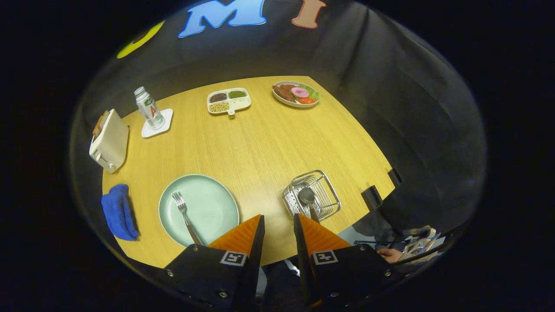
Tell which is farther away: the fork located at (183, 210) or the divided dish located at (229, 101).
The divided dish.
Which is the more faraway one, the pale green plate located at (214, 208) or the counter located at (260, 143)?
The counter.
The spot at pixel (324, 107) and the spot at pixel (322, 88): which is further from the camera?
The spot at pixel (322, 88).
